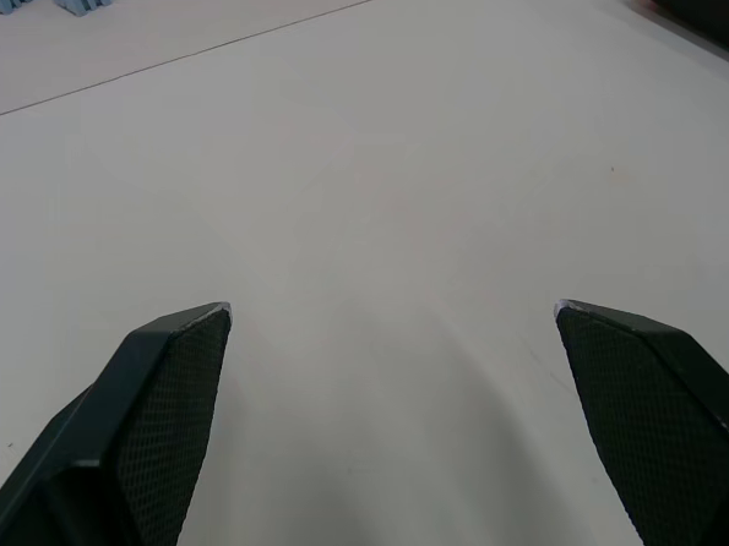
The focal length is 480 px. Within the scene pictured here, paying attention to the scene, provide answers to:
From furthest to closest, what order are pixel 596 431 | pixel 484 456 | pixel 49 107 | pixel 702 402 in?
pixel 49 107
pixel 484 456
pixel 596 431
pixel 702 402

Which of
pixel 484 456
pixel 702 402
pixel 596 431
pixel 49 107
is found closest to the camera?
pixel 702 402

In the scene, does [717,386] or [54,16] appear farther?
[54,16]

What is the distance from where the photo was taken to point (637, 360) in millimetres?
74

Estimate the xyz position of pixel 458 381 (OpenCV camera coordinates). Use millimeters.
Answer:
(25, 29, 129)

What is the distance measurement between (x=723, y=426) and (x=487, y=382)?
7.1 centimetres

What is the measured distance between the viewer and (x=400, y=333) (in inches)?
5.43

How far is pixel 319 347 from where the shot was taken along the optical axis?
0.13 m

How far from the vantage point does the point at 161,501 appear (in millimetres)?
66

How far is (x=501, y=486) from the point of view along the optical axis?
4.42 inches

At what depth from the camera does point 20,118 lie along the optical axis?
0.21 m

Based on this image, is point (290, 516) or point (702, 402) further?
point (290, 516)

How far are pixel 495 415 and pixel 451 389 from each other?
13 mm

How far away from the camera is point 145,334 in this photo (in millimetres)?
72

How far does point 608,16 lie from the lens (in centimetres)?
24.8

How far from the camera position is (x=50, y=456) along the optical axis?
5.5 centimetres

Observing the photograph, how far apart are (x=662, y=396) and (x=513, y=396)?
0.06 metres

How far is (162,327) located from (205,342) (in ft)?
0.04

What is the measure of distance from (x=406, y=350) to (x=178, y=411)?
74mm

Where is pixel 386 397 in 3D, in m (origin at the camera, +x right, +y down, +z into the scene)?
(0.006, 0.032, 0.126)

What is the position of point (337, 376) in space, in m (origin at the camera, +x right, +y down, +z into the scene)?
(-0.007, 0.028, 0.129)

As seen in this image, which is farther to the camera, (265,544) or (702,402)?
(265,544)
